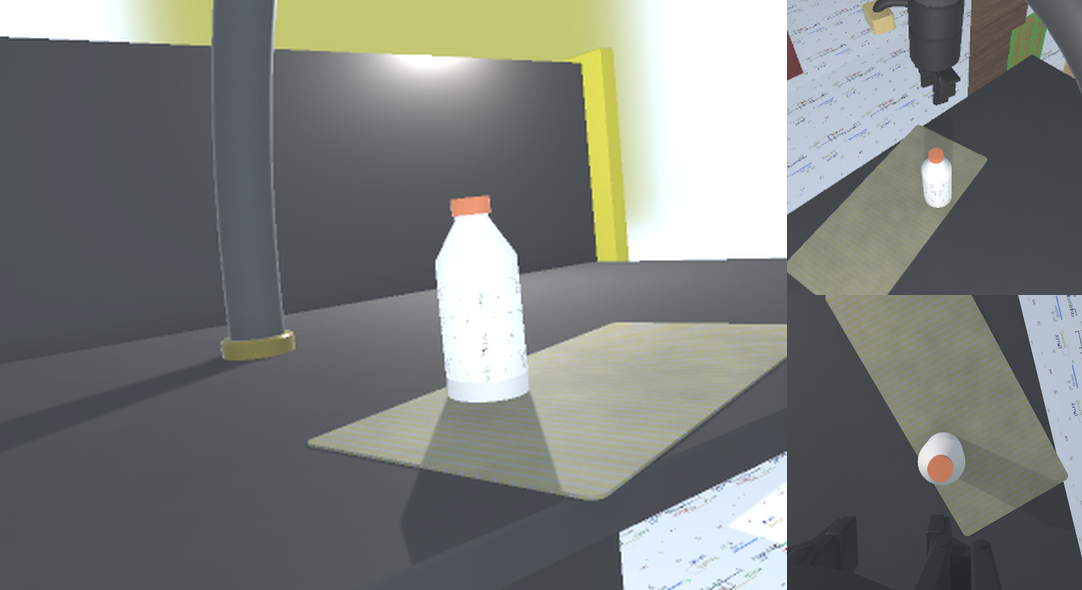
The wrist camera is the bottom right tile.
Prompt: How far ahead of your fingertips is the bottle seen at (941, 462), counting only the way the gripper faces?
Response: 17.7 centimeters more.

